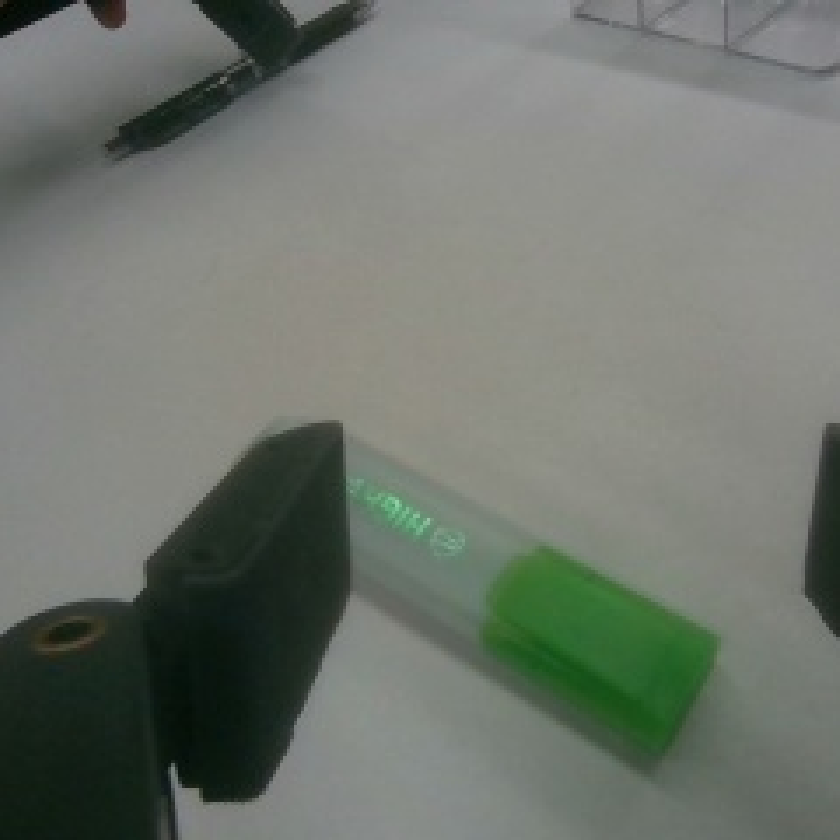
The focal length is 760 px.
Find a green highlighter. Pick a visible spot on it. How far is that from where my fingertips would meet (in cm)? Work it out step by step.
Where the fingertips would meet: at (570, 464), depth ≈ 11.2 cm
Green highlighter: at (600, 645), depth ≈ 13.9 cm
Ahead = object depth - fingertip depth = 13.9 - 11.2 = 2.7 cm
Right of the fingertips ≈ 0.8 cm
Down from the fingertips ≈ 3.5 cm
Distance = √(ahead² + right² + down²) = √(2.7² + 0.8² + 3.5²) = 4.5 cm
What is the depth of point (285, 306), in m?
0.244
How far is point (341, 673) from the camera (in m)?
0.161
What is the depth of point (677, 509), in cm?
17.0
